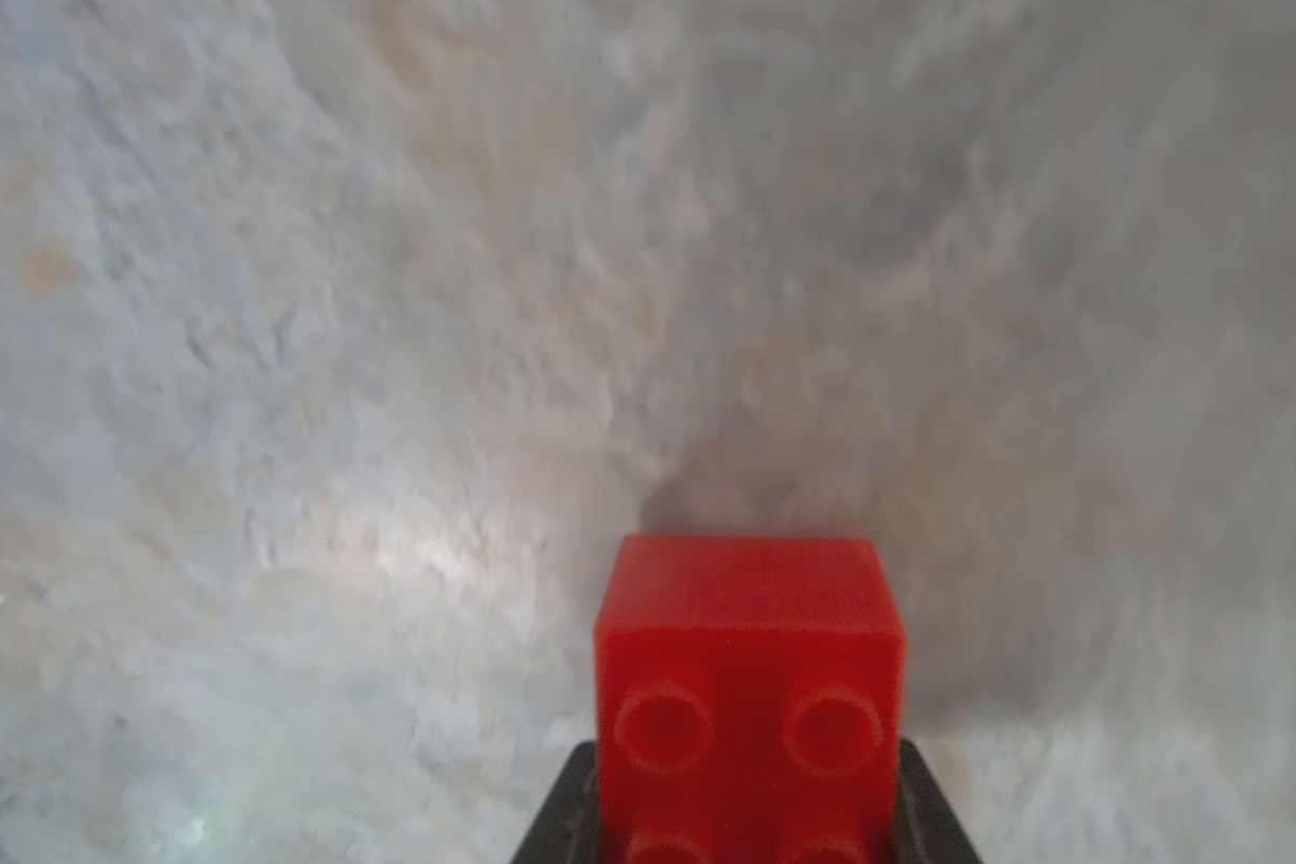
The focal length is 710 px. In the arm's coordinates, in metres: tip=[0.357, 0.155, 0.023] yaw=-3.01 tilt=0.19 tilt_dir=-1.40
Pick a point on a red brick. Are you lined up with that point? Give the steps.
Red brick: pixel (748, 738)
Where the gripper would land: (740, 770)
Error right in the image ≈ 0.002 m
Error up in the image ≈ 0.021 m
Image right, in the arm's axes = (cos(yaw), sin(yaw)) = (cos(-3.01), sin(-3.01)) = (-0.991, -0.131)
Image up, in the arm's axes = (-sin(yaw), cos(yaw)) = (0.131, -0.991)
Move = error right · image right + error up · image up = 0.002 · (-0.991, -0.131) + 0.021 · (0.131, -0.991) = (0.001, -0.021) m
Target = tip + move = (0.357, 0.155) + (0.001, -0.021) = (0.358, 0.134) m
Distance to move = √(0.001² + (-0.021)²) = 0.021 m
Lined up (within 0.02 m)? 0.021 ≥ 0.02, so no
